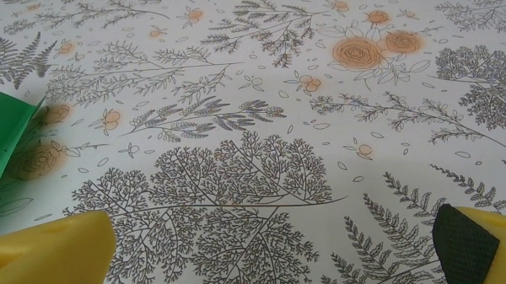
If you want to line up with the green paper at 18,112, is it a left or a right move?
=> Left
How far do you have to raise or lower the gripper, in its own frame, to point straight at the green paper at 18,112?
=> Down 1.2 in
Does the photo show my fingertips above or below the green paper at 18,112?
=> Below
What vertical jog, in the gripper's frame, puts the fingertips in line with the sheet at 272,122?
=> Down 1.5 in
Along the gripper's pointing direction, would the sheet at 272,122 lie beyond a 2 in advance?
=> Yes
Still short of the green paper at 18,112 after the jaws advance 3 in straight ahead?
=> Yes
